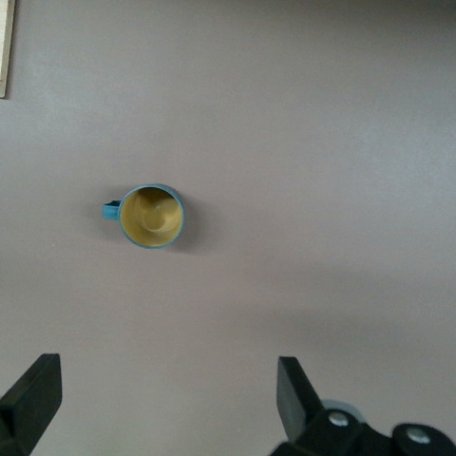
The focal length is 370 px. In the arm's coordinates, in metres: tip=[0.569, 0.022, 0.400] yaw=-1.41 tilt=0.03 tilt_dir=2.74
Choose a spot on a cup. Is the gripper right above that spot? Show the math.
Cup: at (149, 214)
Where the gripper would land: (192, 230)
Gap right in the picture ≈ -0.064 m
Gap up in the picture ≈ 0.027 m
Picture right, in the arm's axes = (cos(yaw), sin(yaw)) = (cos(-1.41), sin(-1.41)) = (0.160, -0.987)
Picture up, in the arm's axes = (-sin(yaw), cos(yaw)) = (0.987, 0.160)
Move = gap right * picture right + gap up * picture up = -0.064 * (0.160, -0.987) + 0.027 * (0.987, 0.160) = (0.016, 0.067) m
Target = tip + move = (0.569, 0.022) + (0.016, 0.067) = (0.585, 0.089) m
Length of the move = sqrt(0.016^2 + 0.067^2) = 0.069 m
Lined up (within 0.02 m)? 0.069 >= 0.02, so no
